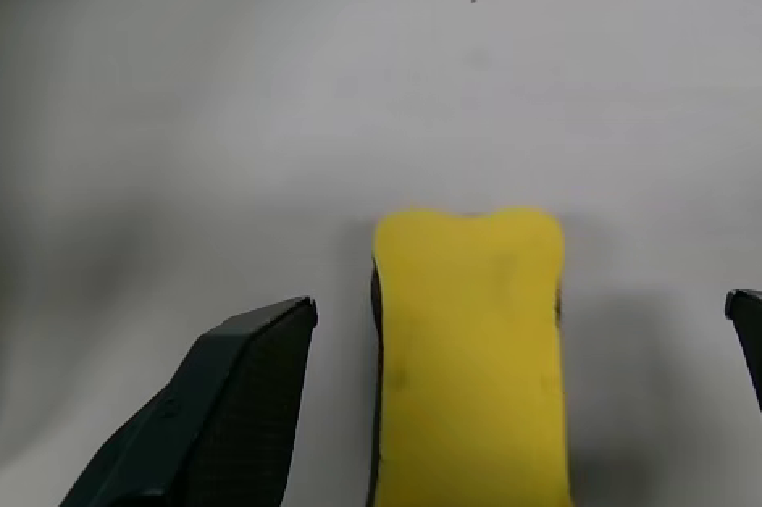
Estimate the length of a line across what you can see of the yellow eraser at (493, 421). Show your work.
True size ≈ 2.9 cm
Edge pixels: (374, 423), (563, 420)
Apparent size = √((563 - 374)² + (423 - 420)²) = 189 px
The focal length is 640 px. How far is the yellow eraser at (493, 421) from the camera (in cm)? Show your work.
Distance = focal length × true size / apparent size = 640 × 2.9 / 189 = 9.8 cm
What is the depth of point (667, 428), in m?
0.110
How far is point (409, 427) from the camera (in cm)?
9.7
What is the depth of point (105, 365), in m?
0.118
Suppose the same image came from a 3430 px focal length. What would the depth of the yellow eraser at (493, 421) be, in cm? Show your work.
Distance = focal length × true size / apparent size = 3430 × 2.9 / 189 = 52.6 cm
